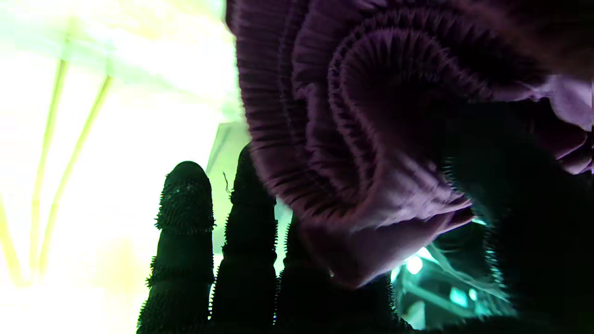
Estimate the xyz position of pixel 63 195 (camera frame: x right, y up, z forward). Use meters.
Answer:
(-0.411, -0.044, 0.449)

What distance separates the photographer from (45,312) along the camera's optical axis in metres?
0.432

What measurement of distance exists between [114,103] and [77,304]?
0.389m

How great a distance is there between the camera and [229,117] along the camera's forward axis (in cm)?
64.7

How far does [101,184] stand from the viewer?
0.494m

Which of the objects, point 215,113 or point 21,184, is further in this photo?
point 215,113

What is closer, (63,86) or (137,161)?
(63,86)

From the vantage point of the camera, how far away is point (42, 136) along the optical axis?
41.3 cm

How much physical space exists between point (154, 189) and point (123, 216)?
8.0 cm

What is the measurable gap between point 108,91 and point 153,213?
0.902ft

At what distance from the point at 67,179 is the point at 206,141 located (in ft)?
0.907

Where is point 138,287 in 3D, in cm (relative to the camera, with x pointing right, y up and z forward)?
(-35.9, -27.4, 58.6)

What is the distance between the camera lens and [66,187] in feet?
1.475

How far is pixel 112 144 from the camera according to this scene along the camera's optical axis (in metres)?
0.490

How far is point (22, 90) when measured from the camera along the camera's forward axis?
1.250ft

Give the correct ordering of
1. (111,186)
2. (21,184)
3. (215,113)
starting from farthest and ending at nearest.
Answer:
(215,113)
(111,186)
(21,184)

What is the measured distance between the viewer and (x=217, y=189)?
0.694 meters

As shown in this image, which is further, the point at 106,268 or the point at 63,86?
the point at 106,268

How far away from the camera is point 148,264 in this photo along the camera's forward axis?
0.599 m

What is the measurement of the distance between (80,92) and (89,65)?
1.90 inches

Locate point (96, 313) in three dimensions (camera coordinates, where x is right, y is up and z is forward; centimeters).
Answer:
(-39.9, -29.2, 50.9)

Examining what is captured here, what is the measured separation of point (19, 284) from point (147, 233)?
0.716 feet

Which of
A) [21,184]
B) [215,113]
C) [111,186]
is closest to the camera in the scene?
[21,184]
